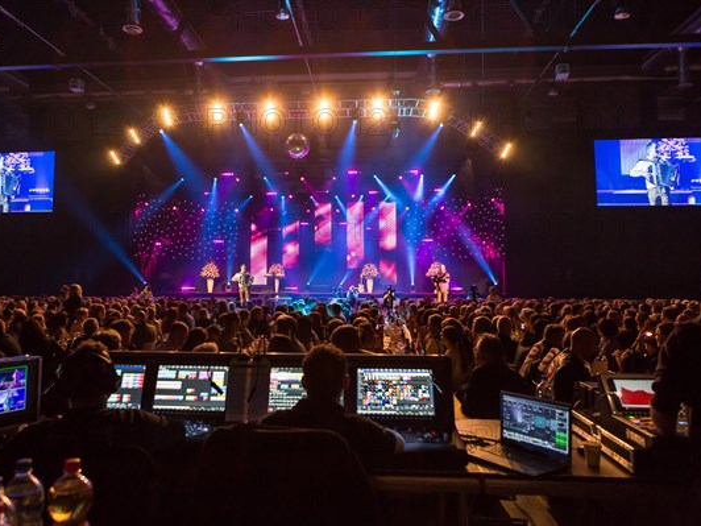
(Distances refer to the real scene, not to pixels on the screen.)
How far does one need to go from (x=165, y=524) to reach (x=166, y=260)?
752 inches

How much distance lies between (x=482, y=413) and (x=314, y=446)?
2.43 m

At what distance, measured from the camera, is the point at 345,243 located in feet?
74.1

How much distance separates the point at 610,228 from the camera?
16.1m

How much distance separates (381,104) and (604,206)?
7357 mm

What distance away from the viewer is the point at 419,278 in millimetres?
21642

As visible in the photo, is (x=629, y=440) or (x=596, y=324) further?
(x=596, y=324)

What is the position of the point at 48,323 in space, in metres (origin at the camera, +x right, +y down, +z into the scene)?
(-3.72, 0.74, 6.66)

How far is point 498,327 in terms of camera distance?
5.87m

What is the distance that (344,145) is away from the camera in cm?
1877

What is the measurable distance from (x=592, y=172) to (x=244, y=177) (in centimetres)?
1176

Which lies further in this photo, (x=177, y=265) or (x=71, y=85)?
(x=177, y=265)

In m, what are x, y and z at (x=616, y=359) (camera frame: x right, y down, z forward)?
(2.52, 0.91, 5.29)

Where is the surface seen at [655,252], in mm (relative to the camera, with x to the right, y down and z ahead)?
(8693, -301, 15941)

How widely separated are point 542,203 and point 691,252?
426cm

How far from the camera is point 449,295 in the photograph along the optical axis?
65.1 feet

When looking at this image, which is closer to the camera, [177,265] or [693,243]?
[693,243]

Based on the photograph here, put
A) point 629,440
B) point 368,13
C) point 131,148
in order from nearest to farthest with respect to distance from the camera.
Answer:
point 629,440, point 368,13, point 131,148

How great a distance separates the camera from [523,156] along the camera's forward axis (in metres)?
16.4

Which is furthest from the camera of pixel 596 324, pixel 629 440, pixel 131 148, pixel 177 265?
pixel 177 265

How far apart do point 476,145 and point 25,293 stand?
1493 centimetres

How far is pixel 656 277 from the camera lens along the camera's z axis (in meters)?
15.9

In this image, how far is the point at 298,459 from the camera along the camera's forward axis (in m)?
1.53
